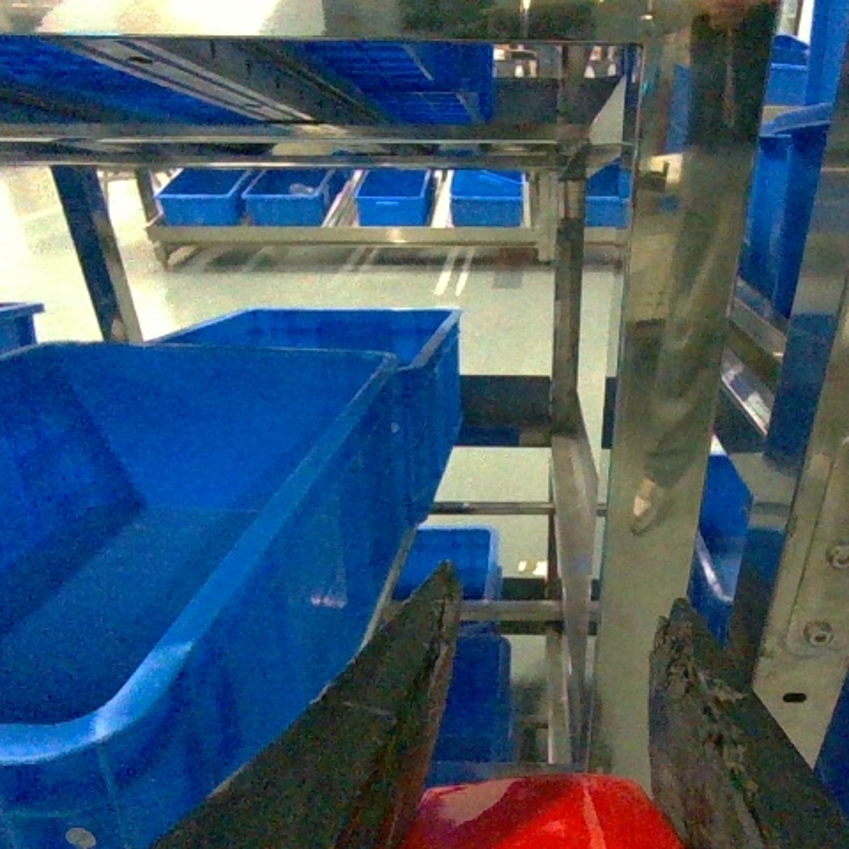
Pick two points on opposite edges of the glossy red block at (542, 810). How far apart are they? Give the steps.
True span: about 2.2 cm
Edges: (418, 810), (660, 810)
Span in the image = 660 - 418 = 242 px
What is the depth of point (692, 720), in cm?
8.0
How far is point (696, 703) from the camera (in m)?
0.080
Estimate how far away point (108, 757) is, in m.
0.219
